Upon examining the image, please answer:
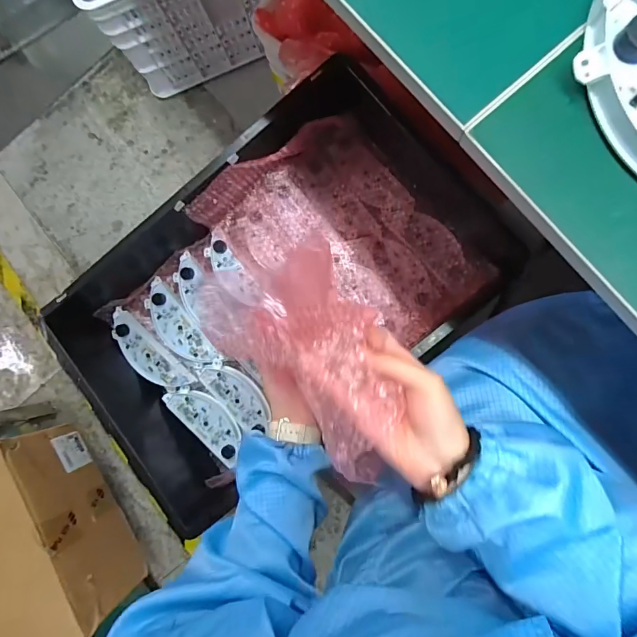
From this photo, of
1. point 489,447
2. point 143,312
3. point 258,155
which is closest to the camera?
point 489,447

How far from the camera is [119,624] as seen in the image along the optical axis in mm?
330

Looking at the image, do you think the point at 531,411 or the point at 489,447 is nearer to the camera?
the point at 489,447

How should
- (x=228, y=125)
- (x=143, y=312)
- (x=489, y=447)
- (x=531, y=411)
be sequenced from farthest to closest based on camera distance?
(x=228, y=125) > (x=143, y=312) > (x=531, y=411) > (x=489, y=447)

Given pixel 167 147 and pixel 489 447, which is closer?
pixel 489 447

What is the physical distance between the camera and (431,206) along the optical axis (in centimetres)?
64.4

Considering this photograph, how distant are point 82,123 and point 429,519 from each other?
1.33m

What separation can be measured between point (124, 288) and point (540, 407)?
0.68 m

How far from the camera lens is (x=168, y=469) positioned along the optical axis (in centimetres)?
65.5

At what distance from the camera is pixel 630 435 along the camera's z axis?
39.5 cm

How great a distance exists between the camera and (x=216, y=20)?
3.060 ft

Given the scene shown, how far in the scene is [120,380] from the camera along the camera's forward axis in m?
0.70

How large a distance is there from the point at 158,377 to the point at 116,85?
95.0 cm

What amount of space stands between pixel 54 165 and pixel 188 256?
76.8 cm

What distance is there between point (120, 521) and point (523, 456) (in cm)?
88.9

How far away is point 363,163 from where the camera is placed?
0.69 meters

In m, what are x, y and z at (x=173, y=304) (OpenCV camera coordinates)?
(-0.253, -0.025, 0.707)

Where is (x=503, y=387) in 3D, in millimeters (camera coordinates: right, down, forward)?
(187, 70, 409)

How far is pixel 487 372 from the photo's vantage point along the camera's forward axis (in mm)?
420

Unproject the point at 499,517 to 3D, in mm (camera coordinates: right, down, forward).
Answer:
(118, 130, 266)

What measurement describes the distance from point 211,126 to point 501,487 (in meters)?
1.11

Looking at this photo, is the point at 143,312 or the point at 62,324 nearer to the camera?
the point at 62,324

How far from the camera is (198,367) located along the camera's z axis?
70.3 cm
